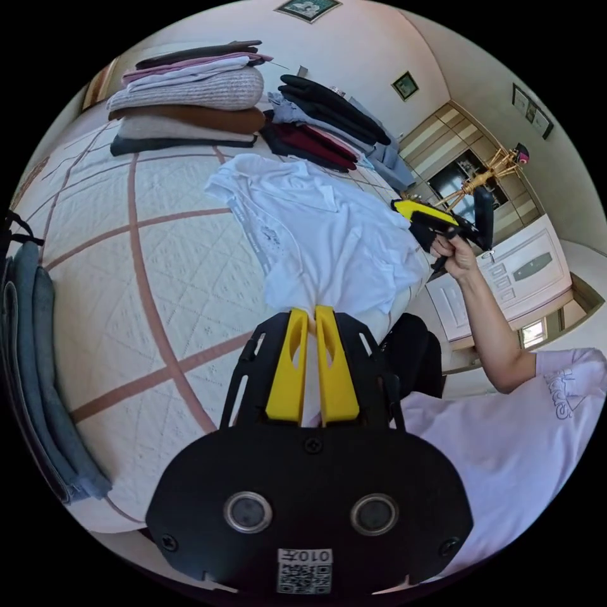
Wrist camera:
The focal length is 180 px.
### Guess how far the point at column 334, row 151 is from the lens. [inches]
approximately 17.9 in

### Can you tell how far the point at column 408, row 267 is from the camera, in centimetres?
approximately 50.7 cm

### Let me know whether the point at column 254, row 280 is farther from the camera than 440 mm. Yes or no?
no

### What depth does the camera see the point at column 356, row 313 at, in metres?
approximately 0.299 m

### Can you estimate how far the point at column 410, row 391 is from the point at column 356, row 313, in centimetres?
approximately 26.5 cm

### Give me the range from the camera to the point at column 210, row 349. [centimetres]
approximately 16.2 cm

